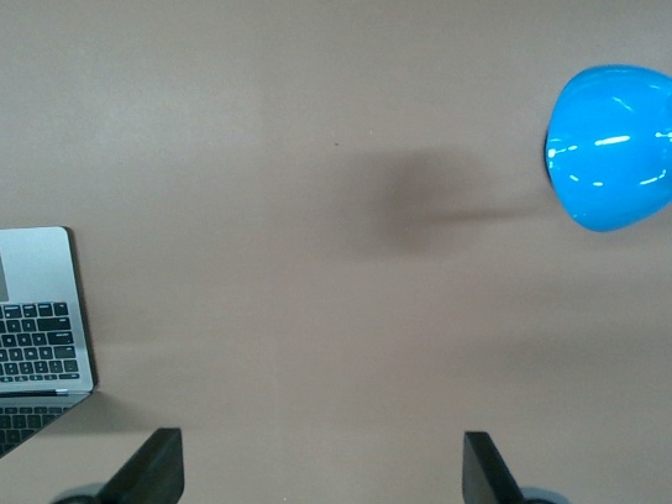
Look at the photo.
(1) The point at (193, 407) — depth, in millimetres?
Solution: 619 mm
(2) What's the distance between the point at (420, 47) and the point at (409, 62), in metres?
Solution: 0.020 m
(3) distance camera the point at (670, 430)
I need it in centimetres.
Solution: 59.0 cm
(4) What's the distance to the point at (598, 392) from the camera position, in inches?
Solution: 23.1 in
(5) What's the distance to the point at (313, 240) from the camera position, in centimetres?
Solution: 57.9 cm
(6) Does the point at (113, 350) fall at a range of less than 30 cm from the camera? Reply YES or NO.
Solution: NO
